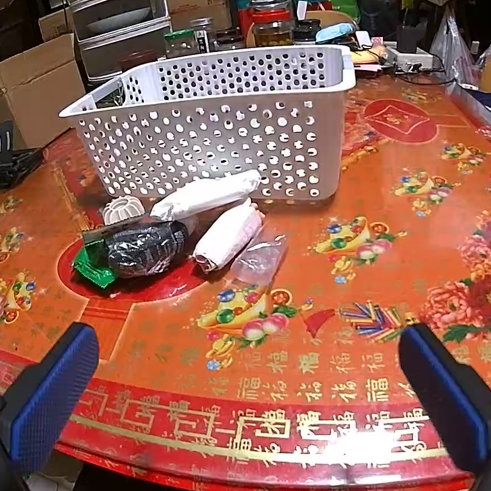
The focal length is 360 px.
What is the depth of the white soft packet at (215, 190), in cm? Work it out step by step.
Physical span ~ 10.1 cm
Edge pixels: (150, 211), (260, 176)
Apparent span = sqrt((260 - 150)**2 + (211 - 176)**2) = 115 px
Depth = focal length * physical span / apparent span = 360 * 10.1 / 115 = 31.6 cm
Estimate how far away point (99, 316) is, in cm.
27.4
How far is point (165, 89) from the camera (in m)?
0.500
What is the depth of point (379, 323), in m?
0.235
